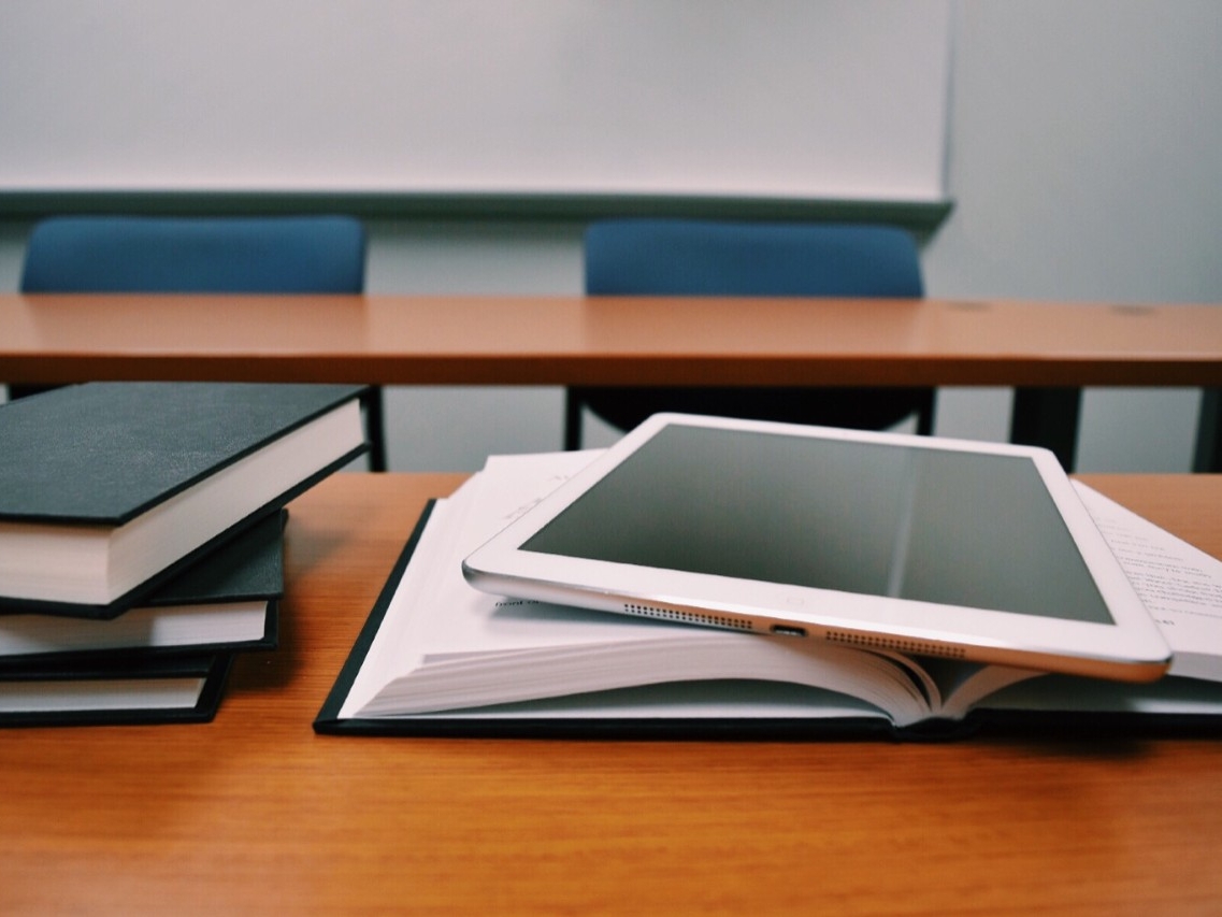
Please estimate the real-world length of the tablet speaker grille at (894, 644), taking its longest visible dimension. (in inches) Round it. Approximately 1 in.
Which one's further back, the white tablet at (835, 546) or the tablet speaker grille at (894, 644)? The white tablet.
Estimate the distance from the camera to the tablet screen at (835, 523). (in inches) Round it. Approximately 9 in.
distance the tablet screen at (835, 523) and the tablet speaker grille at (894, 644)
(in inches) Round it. Approximately 2 in.
